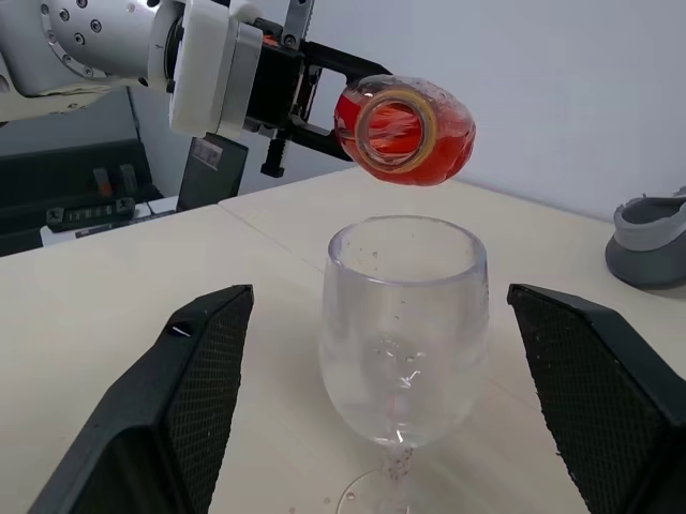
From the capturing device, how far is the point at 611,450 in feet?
0.224

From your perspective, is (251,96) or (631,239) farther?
(631,239)

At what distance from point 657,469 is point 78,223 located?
42.82 inches

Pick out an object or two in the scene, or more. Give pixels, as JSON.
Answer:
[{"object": "glass", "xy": [404, 327]}]

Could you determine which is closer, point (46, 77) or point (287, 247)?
point (46, 77)

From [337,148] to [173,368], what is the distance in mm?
166

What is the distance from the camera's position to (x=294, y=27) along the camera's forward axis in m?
0.186

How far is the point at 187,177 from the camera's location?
3.150 ft

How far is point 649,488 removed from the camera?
6.2 cm

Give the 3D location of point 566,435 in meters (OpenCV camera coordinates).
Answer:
(0.044, 0.035, 0.081)

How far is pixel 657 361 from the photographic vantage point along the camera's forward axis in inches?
2.62

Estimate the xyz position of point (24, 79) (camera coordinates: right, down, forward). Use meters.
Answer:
(-0.163, -0.091, 0.213)

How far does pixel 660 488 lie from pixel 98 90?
0.287m

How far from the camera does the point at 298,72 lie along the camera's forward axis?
191mm

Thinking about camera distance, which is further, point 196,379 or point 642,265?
point 642,265

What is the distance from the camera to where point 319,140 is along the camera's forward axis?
0.690ft

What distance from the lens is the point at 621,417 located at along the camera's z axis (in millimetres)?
66

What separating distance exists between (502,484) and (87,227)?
986 mm
